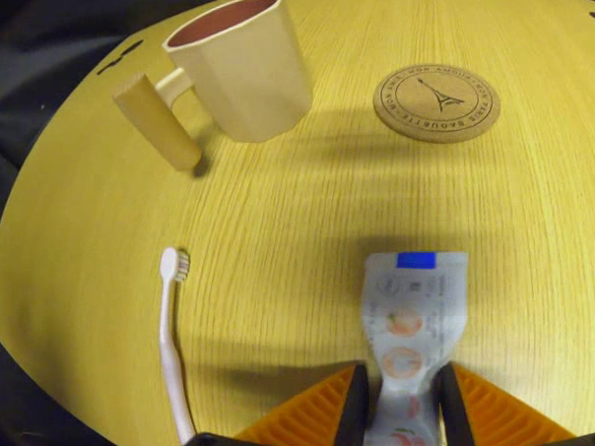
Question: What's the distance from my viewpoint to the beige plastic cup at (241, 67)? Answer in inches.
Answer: 6.9

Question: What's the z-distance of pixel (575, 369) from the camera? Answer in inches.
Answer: 4.2

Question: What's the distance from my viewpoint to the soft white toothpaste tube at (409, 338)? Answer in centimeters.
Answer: 12.3

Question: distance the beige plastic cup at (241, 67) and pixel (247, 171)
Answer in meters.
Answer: 0.089

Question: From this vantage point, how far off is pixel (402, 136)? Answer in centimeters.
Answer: 20.9

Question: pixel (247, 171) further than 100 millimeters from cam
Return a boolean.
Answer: true

